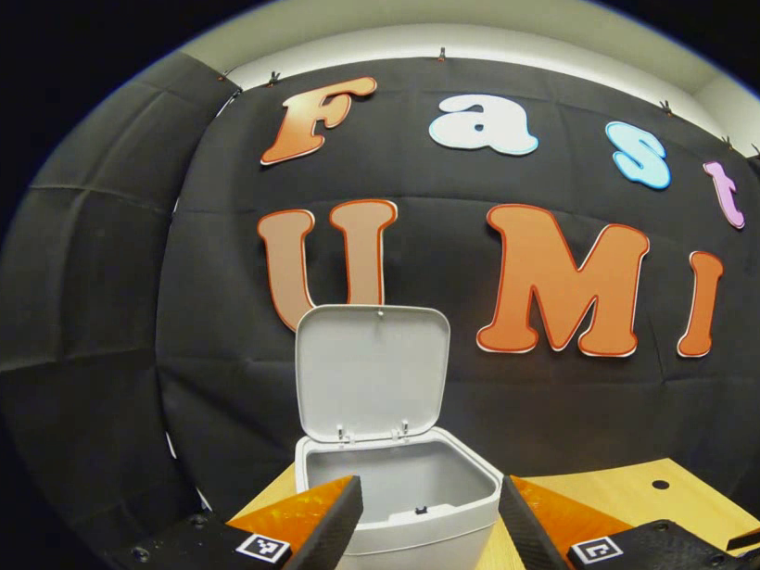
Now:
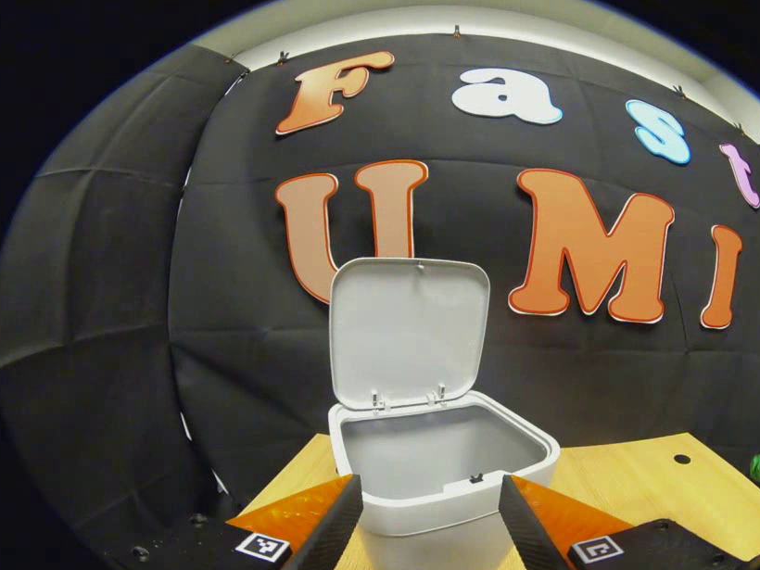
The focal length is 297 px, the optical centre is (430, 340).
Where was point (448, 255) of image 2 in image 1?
[414, 296]
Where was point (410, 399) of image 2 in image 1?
[374, 434]
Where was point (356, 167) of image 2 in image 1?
[332, 204]
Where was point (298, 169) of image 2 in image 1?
[280, 202]
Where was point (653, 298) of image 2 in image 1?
[626, 332]
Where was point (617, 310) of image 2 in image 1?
[588, 346]
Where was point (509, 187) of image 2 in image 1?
[479, 224]
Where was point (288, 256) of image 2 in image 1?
[269, 290]
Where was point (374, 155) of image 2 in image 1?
[350, 190]
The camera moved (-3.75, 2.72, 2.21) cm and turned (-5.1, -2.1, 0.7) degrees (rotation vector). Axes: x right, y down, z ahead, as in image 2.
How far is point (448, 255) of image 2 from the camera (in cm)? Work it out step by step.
Match in image 1: (414, 296)
Lens distortion: too large to triangulate
Estimated depth ≈ 51.8 cm
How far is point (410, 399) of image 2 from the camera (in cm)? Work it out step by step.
Match in image 1: (374, 434)
Lens distortion: too large to triangulate
Estimated depth ≈ 40.4 cm
